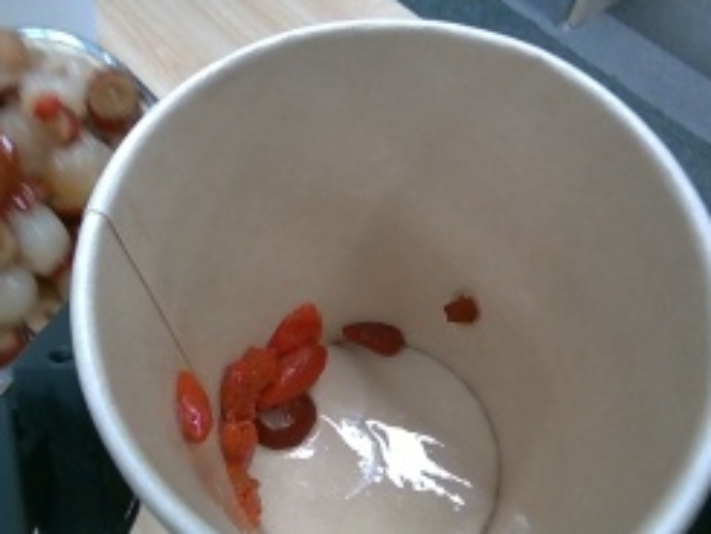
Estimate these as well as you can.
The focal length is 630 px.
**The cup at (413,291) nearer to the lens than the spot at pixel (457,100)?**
No.

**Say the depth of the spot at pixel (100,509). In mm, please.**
75 mm.

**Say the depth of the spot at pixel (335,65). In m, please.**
0.092 m.

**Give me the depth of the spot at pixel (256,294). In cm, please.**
13.2 cm.

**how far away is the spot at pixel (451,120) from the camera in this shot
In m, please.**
0.099 m.

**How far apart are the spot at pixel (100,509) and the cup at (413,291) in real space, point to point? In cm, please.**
9.2 cm.

